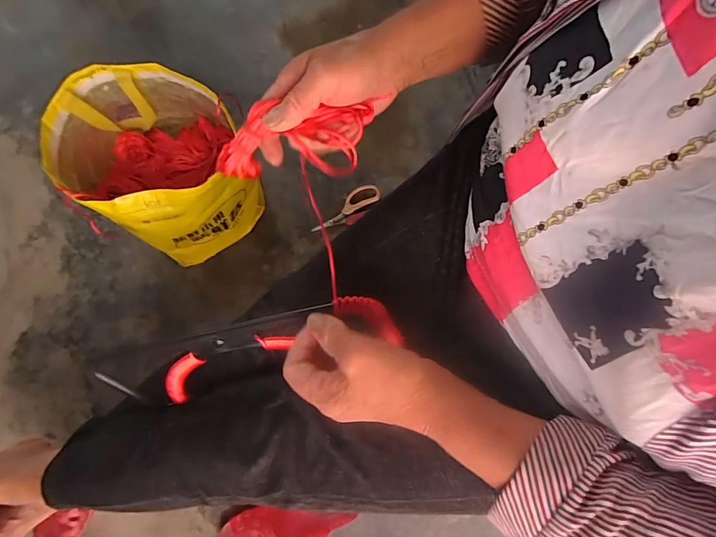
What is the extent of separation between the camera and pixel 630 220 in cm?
23.1

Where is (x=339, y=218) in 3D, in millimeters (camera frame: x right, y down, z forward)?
(-35, -94, 768)

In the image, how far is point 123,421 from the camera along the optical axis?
1.632 ft

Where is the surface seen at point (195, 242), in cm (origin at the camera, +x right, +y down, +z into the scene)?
(-27.9, -4.4, 68.7)

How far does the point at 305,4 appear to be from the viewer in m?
0.887

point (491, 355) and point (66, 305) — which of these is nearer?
point (491, 355)

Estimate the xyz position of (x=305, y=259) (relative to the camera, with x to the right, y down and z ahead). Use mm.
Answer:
(-100, -17, 768)

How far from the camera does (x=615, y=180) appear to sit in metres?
0.236

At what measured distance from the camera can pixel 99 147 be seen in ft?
2.119

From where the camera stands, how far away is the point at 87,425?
0.533m

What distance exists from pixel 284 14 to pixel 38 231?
26.35 inches

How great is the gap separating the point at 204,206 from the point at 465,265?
39.9 cm

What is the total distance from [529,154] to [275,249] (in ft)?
1.824

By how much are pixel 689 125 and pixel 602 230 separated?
6.6 cm

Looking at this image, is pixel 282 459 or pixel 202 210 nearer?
pixel 282 459

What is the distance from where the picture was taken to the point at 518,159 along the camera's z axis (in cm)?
27.8

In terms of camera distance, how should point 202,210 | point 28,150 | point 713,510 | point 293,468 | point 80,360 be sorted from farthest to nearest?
point 28,150
point 80,360
point 202,210
point 293,468
point 713,510

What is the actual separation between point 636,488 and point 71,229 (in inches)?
36.50

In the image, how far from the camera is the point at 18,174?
802 millimetres

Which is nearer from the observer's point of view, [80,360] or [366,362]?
[366,362]

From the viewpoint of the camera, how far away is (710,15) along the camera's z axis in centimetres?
18.7

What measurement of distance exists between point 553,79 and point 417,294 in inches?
7.56

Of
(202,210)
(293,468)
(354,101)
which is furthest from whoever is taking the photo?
(202,210)
